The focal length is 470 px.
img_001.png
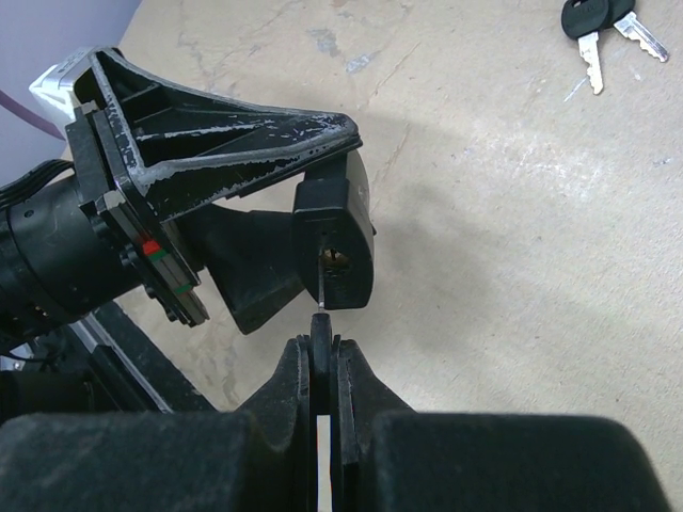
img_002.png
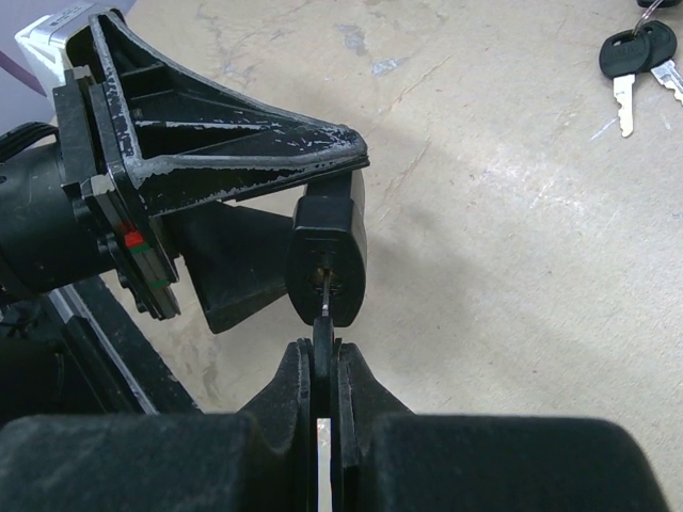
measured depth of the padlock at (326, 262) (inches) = 6.3
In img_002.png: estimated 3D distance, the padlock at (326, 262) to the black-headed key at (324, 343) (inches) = 1.4
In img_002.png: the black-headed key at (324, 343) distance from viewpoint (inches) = 5.1
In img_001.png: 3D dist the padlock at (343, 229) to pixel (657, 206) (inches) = 5.7
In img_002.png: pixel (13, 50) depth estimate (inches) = 17.5
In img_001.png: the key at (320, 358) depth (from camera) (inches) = 4.8
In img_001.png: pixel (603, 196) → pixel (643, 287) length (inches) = 1.8
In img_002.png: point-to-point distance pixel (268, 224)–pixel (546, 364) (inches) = 5.7
